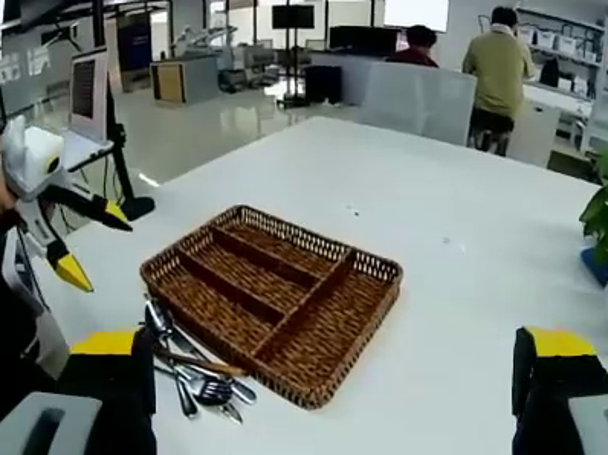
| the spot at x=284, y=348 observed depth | 422mm. |
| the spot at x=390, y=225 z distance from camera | 706mm. |
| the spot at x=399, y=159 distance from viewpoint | 980mm. |
